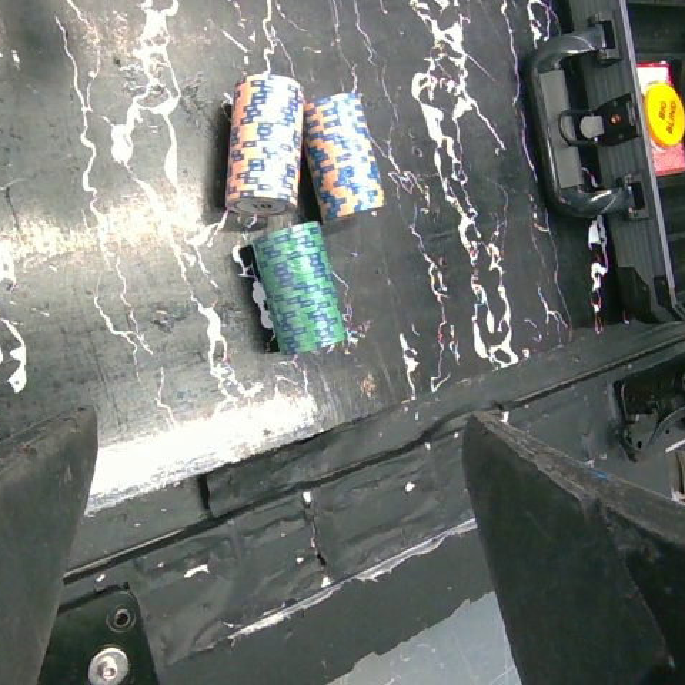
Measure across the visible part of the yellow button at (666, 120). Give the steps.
Physical size ≈ 5.1 cm
Opposite edges: (661, 82), (670, 145)
Size in the image = sqrt((670 - 661)^2 + (145 - 82)^2) = 64 px
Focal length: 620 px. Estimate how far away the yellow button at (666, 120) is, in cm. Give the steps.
Distance = focal length * physical size / size in the image = 620 * 5.1 / 64 = 49.4 cm
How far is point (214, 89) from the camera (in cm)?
35.4
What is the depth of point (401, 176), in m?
0.414
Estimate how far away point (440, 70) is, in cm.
43.3
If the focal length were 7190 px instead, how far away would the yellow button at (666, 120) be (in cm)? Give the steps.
Distance = focal length * physical size / size in the image = 7190 * 5.1 / 64 = 573.0 cm
